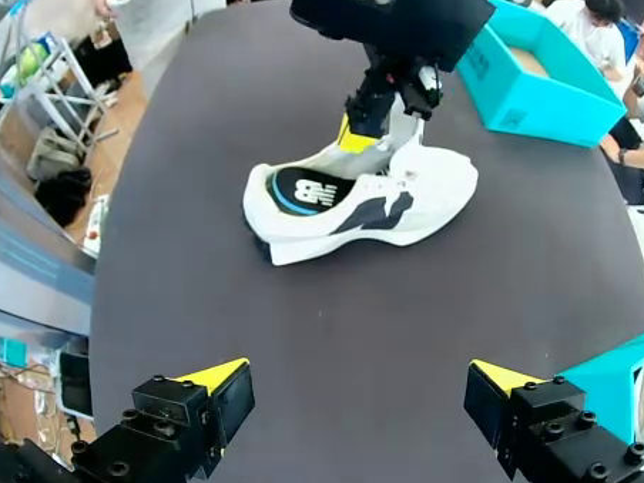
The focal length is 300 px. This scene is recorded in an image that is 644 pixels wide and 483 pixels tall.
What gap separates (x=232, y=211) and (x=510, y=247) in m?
0.38

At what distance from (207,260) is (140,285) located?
109 mm

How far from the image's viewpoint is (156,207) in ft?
1.31

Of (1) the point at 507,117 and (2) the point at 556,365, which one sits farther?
(1) the point at 507,117

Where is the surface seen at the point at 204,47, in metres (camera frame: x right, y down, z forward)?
(-0.298, -0.465, 0.576)

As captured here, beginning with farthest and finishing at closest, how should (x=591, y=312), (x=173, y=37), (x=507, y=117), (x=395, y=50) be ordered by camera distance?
1. (x=173, y=37)
2. (x=507, y=117)
3. (x=591, y=312)
4. (x=395, y=50)

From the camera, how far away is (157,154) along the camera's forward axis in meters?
0.44

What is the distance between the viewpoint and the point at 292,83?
1.612 ft

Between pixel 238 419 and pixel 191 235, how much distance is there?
32.6 cm

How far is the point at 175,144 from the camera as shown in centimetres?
44.7

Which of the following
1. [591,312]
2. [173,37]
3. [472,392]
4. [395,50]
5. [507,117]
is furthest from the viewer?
[173,37]

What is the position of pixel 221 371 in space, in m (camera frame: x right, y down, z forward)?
(-0.039, 0.047, 0.100)

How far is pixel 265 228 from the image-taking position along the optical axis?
297mm

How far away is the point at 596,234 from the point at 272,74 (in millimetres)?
659

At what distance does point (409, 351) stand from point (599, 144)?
0.66m

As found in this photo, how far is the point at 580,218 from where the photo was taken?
36.9 cm

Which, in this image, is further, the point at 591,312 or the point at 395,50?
the point at 591,312

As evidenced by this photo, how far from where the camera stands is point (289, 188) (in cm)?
29.2

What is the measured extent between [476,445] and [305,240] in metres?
0.32

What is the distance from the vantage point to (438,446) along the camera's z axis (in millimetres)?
265

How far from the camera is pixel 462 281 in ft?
1.12

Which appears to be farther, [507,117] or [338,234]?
[507,117]

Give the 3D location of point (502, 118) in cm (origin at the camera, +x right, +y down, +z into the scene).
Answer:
(29.4, -21.2, 40.7)
